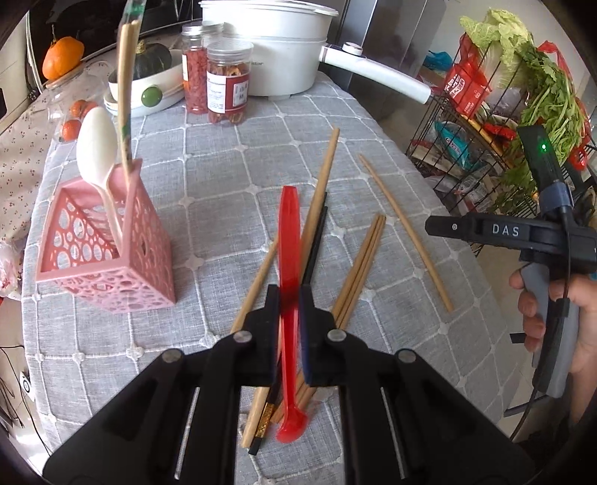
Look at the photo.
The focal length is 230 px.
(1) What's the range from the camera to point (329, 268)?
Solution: 21.0 cm.
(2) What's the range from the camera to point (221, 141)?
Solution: 27.2 cm.
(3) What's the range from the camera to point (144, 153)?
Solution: 24.3 cm.
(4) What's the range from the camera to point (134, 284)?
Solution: 11.5 cm.
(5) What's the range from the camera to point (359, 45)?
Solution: 37.9 cm.
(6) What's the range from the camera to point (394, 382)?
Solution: 5.9 cm.
